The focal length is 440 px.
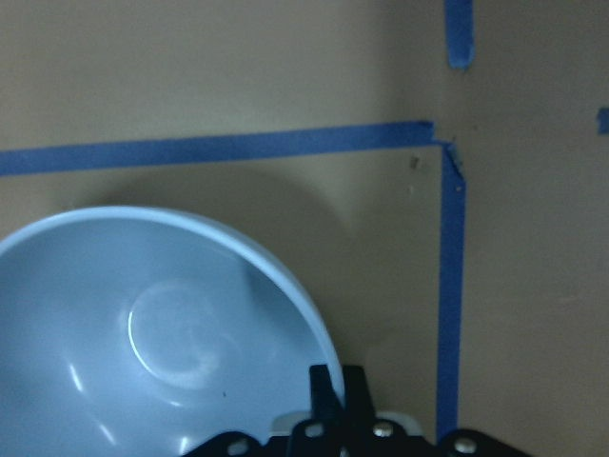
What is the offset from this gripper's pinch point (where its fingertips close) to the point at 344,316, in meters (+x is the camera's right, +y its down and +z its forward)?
(0.004, -0.020, 0.031)

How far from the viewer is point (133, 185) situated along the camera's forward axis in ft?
0.582

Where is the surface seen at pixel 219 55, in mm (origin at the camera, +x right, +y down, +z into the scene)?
(-33, -64, 165)

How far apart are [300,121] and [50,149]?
0.099 metres

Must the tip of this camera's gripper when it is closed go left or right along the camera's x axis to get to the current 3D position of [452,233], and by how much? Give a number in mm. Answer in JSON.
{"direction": "right", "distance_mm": 47}

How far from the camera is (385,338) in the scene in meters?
0.194

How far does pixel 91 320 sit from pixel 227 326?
0.055m

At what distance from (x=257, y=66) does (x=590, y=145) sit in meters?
0.133

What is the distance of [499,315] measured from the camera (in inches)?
7.52

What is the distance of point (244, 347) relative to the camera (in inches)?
7.44

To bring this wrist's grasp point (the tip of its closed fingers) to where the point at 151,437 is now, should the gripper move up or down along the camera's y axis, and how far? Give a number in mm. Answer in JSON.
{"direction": "down", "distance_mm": 31}

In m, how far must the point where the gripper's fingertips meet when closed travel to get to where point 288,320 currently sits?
0.034

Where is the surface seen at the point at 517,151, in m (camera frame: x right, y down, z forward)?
(0.082, -0.030, 0.173)

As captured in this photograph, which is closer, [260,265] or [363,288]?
[260,265]

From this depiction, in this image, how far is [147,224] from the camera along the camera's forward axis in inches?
6.48

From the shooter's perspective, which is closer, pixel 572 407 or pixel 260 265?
pixel 260 265

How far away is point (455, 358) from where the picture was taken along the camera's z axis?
0.196 metres

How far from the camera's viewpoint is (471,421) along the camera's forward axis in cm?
20.5

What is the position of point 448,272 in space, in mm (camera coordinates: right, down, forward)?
(59, 19, 186)

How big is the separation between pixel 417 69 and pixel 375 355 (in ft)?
0.397

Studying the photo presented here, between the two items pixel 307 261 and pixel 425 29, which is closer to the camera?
pixel 425 29

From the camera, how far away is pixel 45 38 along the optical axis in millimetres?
163

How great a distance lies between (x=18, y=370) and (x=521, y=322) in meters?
0.204

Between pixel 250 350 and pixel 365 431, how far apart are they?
3.35 inches

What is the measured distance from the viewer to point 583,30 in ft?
0.530
